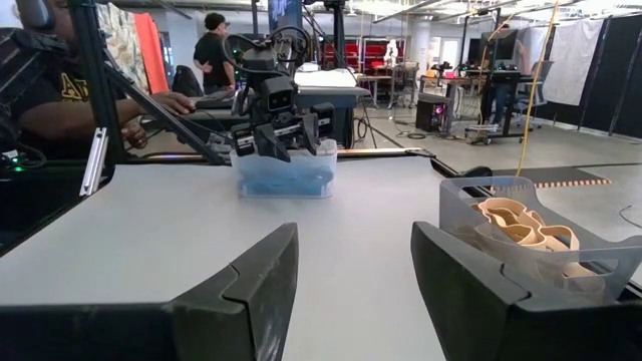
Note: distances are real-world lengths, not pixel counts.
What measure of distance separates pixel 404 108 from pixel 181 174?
15.815ft

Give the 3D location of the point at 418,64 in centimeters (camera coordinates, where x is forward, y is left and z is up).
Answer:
(487.7, -139.8, 176.0)

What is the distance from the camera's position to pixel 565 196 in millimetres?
2845

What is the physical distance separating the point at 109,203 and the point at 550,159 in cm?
432.5

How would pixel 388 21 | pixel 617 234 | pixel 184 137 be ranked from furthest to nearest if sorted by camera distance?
pixel 388 21, pixel 617 234, pixel 184 137

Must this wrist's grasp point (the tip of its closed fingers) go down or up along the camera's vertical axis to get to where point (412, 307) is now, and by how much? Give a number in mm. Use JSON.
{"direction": "down", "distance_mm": 108}

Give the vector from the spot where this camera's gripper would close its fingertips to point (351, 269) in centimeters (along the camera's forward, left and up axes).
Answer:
(28.2, -2.1, -8.5)

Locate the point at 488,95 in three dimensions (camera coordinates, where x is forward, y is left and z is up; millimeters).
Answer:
(4447, -2223, 1184)

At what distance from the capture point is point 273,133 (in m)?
0.541

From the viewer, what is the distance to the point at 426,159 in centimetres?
81.9

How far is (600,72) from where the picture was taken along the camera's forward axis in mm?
4289

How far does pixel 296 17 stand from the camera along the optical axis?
3.841 ft

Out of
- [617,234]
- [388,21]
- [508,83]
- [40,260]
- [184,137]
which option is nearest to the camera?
[40,260]

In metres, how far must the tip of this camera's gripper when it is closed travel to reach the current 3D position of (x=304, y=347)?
0.214

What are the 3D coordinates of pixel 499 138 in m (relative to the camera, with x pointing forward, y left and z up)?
(4.611, -2.460, 0.617)

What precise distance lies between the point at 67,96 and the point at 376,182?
823mm

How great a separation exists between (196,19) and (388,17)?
2.690m

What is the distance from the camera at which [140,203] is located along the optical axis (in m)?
0.569

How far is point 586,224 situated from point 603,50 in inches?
127.77

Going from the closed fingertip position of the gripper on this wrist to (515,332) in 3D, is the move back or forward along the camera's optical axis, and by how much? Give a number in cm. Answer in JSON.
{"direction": "back", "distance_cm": 5.2}

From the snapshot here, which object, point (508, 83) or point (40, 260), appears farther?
point (508, 83)

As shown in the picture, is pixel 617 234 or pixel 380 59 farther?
pixel 380 59

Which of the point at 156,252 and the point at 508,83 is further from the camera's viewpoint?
the point at 508,83

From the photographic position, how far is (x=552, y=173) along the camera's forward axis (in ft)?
10.851

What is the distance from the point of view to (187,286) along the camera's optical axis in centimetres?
35.7

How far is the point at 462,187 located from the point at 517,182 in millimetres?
76

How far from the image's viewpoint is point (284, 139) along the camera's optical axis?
0.573 meters
